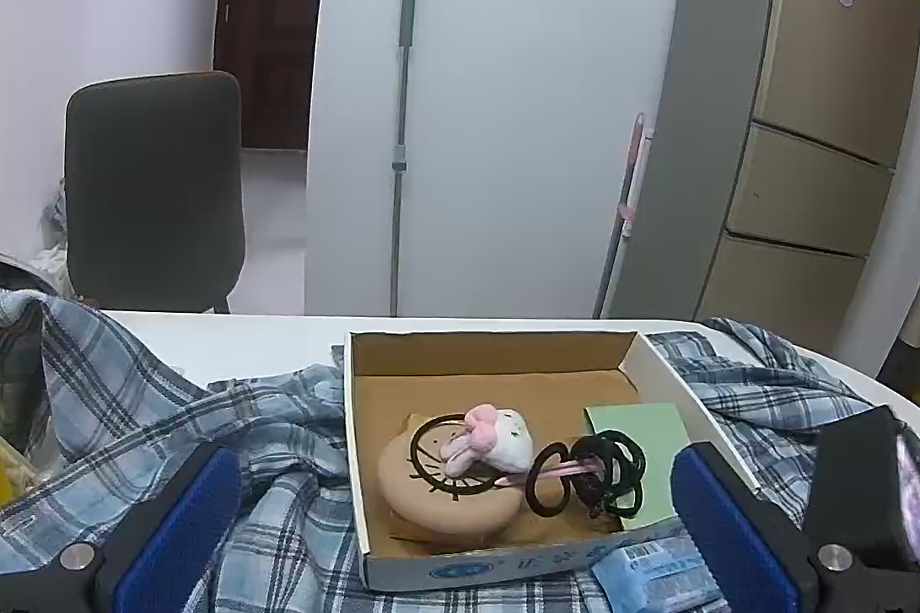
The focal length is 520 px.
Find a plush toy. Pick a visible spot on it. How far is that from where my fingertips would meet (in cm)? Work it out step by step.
Where the fingertips would meet: pixel (456, 429), depth ≈ 13.1 cm
Plush toy: pixel (497, 439), depth ≈ 26.0 cm
Ahead = object depth - fingertip depth = 26.0 - 13.1 = 12.9 cm
Right of the fingertips ≈ 2.1 cm
Down from the fingertips ≈ 4.0 cm
Total distance = sqrt(ahead^2 + right^2 + down^2) = sqrt(12.9^2 + 2.1^2 + 4.0^2) = 13.7 cm
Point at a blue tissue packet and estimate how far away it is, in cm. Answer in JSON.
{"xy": [652, 580], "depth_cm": 22.8}
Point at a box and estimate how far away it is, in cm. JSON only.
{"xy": [544, 374], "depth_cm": 42.1}
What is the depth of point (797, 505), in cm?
30.4
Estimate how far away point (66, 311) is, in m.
0.20
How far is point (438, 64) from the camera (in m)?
1.26
